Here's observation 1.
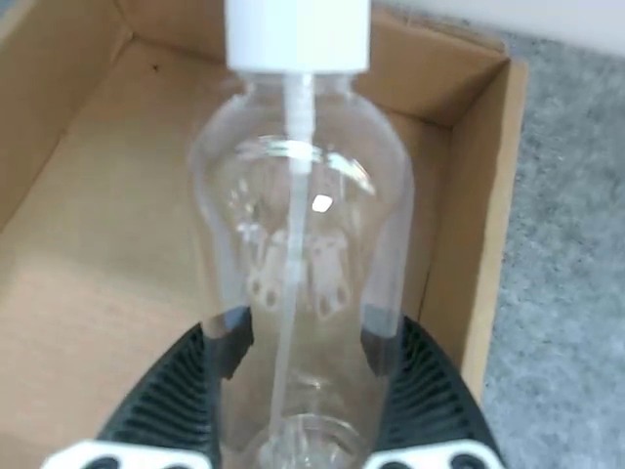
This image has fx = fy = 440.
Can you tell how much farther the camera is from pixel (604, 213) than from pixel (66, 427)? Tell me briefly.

Depth difference is 27 mm.

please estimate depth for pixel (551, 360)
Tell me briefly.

Roughly 134 mm.

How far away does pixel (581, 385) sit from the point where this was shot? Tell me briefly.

Around 132 mm.

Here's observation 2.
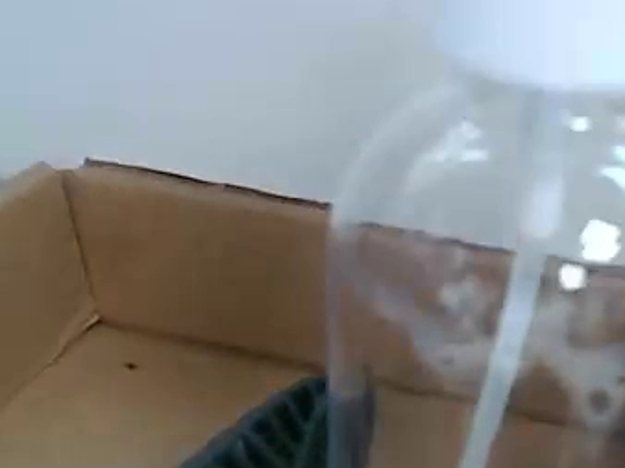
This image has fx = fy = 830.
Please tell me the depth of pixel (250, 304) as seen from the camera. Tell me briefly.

About 187 mm.

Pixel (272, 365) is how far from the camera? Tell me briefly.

It's about 193 mm away.

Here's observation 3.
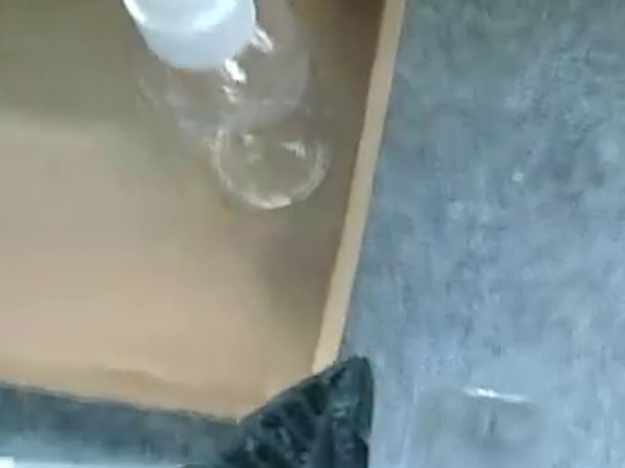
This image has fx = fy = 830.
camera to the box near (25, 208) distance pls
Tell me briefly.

Estimated at 281 mm.

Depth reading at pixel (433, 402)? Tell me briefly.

Approximately 258 mm.

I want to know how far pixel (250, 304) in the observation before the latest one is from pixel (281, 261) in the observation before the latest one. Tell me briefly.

Approximately 15 mm.

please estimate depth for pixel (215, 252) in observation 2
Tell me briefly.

Roughly 185 mm.

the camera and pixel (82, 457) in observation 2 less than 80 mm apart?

no

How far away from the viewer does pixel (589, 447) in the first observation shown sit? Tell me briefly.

Pixel (589, 447) in the first observation shown sits about 125 mm away.

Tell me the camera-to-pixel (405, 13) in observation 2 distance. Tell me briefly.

Depth: 212 mm.

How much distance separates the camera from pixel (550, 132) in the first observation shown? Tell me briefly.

Its depth is about 160 mm.

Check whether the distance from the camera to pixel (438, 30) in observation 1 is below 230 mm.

yes

